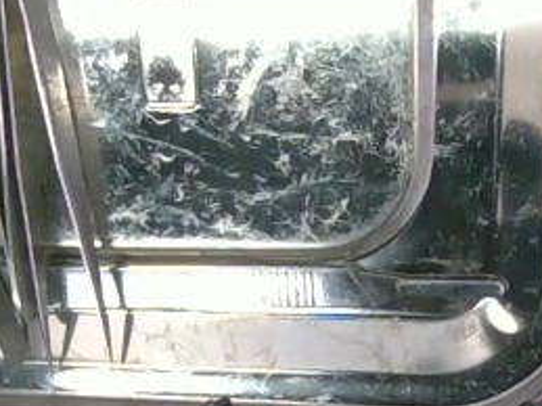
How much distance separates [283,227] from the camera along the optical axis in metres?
0.188

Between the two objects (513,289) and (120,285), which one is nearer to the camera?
(513,289)

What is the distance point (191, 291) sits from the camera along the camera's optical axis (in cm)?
19.6

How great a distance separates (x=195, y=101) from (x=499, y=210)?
0.070 meters

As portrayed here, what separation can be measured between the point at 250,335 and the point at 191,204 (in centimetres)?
3.3

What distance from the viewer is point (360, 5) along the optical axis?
0.175 m

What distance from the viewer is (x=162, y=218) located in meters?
0.194

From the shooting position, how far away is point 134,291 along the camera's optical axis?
200mm

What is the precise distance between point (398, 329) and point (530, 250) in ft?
0.114

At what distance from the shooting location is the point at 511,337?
0.179 metres

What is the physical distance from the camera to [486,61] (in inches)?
6.73

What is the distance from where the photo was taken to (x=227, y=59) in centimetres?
18.4

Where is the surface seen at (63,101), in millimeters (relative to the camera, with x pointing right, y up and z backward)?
(-45, 22, -195)

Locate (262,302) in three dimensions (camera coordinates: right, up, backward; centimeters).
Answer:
(-0.2, -2.3, -19.2)

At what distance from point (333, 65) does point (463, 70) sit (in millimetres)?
27

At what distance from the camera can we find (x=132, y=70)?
190 mm

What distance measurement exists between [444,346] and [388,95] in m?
0.057

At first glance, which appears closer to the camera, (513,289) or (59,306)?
(513,289)

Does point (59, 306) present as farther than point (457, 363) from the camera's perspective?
Yes

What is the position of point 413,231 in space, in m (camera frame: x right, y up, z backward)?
(0.031, -0.006, -0.181)
